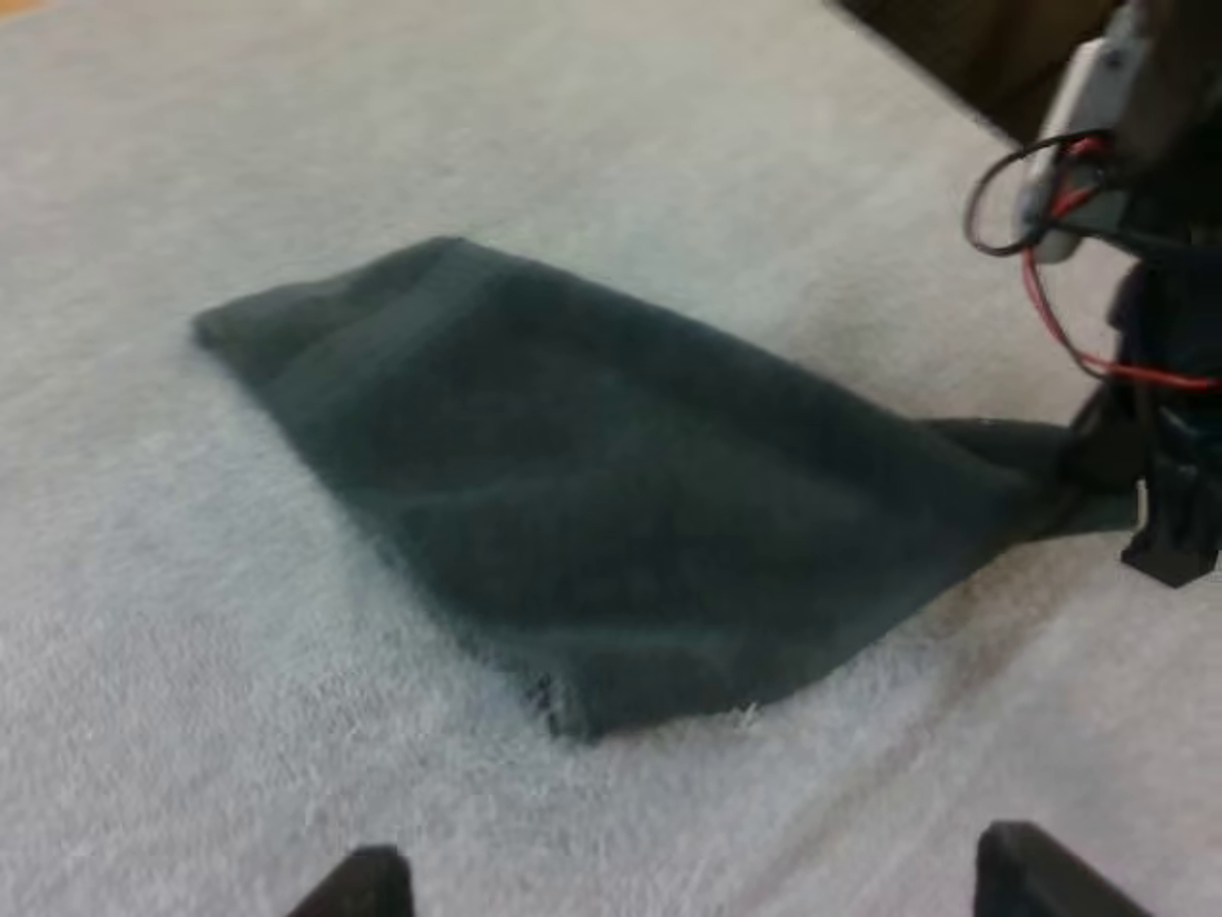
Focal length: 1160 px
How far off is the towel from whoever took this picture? 41.5 centimetres, roughly.
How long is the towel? Estimated 27.1 centimetres.
